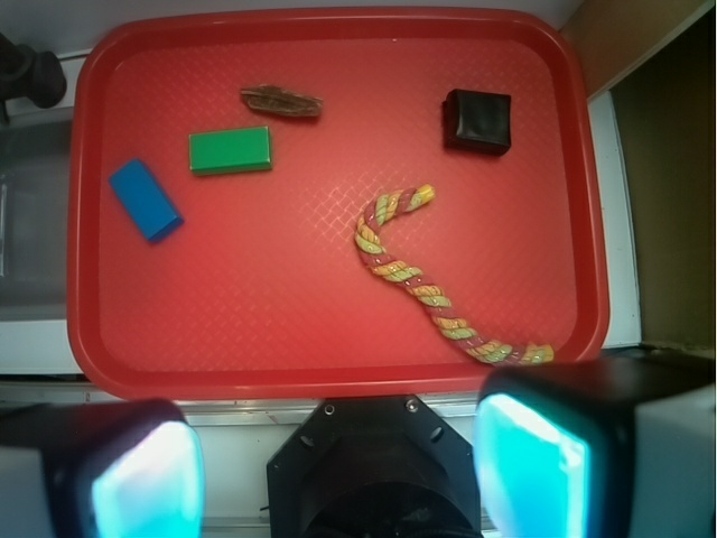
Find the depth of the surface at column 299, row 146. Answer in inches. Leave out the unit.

11.3

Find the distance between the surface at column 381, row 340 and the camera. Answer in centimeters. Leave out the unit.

27.4

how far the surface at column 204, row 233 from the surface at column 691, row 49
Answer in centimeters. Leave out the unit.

36.5

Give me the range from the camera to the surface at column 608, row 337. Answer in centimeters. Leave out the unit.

28.0

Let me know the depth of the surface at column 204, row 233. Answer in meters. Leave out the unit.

0.280

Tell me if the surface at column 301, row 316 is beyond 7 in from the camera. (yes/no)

yes

